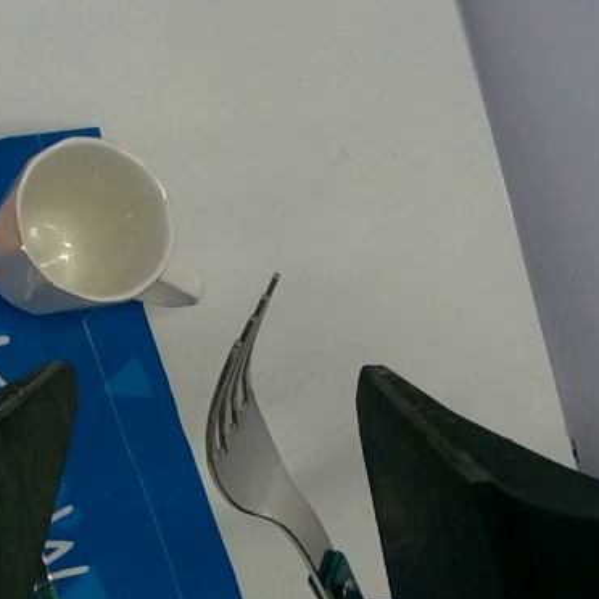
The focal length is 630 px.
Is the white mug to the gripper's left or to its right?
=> Relative to my fingers, the white mug is on my left.
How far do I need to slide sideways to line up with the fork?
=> The off-center distance of the fork from the gripper centerline is 0.9 cm right.
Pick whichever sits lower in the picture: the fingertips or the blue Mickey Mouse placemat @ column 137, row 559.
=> The blue Mickey Mouse placemat @ column 137, row 559 is lower in the picture.
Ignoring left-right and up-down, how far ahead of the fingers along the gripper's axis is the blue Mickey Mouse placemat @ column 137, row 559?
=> Looking down the gripper's axis, the fingertips are behind the blue Mickey Mouse placemat by 4.9 cm.
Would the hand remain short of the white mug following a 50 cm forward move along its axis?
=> no
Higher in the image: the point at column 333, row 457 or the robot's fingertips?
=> In the image, the robot's fingertips appear higher than the point at column 333, row 457.
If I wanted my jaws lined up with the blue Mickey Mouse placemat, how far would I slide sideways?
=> Measured left/right from the fingertips, the blue Mickey Mouse placemat sits 6.2 cm left.
